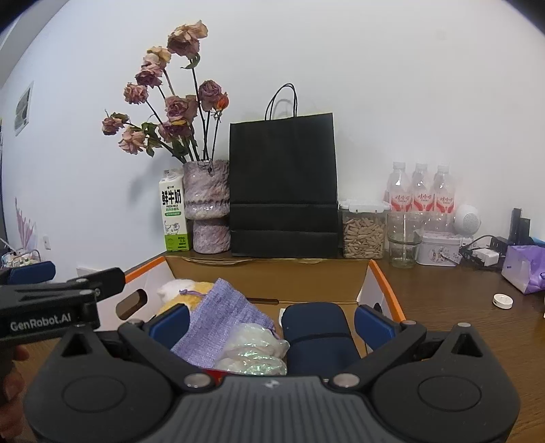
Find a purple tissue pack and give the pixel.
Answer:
(525, 269)

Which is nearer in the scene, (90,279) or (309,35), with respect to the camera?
(90,279)

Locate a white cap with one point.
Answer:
(503,301)

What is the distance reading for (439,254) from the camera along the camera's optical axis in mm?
468

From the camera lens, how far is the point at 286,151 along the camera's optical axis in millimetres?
527

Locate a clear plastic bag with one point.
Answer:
(254, 351)

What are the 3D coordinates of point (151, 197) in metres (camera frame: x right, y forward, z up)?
(-0.412, 0.781, 0.164)

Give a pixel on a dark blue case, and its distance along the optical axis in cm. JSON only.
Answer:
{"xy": [317, 331], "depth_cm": 23.7}

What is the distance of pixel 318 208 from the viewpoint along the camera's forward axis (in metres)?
0.534

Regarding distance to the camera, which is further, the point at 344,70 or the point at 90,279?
the point at 344,70

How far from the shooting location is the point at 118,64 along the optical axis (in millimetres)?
675

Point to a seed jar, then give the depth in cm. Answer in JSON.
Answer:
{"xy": [363, 228], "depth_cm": 52.7}

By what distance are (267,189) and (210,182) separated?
0.474 ft

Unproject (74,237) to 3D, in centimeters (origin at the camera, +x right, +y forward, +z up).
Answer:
(-98.1, 97.1, 4.3)

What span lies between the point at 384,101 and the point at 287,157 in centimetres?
30.6

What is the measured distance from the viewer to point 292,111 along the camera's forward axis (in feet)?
1.958

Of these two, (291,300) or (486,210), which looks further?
(486,210)

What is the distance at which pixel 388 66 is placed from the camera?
49.0 cm

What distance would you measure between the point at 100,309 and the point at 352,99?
676 mm

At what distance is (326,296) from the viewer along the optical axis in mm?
357

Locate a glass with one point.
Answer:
(404, 239)

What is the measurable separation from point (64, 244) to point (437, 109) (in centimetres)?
166.9

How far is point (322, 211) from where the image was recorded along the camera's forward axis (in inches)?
21.01
